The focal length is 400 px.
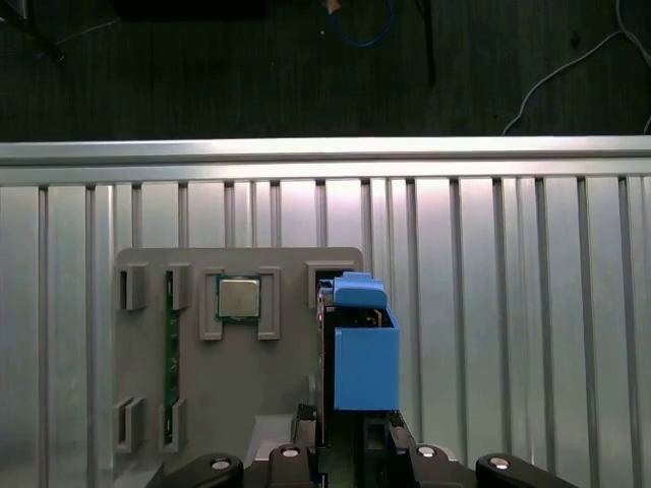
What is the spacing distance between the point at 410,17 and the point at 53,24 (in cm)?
105.1

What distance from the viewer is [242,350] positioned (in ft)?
1.098

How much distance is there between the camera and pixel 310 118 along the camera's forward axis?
117.6 centimetres

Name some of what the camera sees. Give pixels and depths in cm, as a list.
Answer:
- green memory stick [170, 371]: 31.6 cm
- small square silver chip [240, 299]: 32.4 cm
- disk [364, 356]: 11.9 cm
- fixture [276, 417]: 33.3 cm

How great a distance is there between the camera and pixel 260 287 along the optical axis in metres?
0.329

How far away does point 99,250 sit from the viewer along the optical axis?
33.9cm

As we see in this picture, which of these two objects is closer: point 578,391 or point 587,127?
point 578,391

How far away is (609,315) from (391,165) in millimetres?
241

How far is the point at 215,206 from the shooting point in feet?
1.135

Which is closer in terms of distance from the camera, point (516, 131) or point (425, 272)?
point (425, 272)

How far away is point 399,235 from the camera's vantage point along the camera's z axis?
13.95 inches

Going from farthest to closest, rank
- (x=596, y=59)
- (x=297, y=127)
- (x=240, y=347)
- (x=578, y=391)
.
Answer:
(x=596, y=59)
(x=297, y=127)
(x=578, y=391)
(x=240, y=347)

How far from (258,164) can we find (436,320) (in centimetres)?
20.7

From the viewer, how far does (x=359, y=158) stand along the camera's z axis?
358 millimetres

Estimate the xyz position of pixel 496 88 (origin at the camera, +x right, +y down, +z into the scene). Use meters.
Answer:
(0.523, -0.488, 1.221)

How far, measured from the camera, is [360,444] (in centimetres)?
12.3

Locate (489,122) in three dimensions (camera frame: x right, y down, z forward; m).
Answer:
(0.497, -0.382, 1.213)

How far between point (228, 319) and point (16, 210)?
0.204 metres
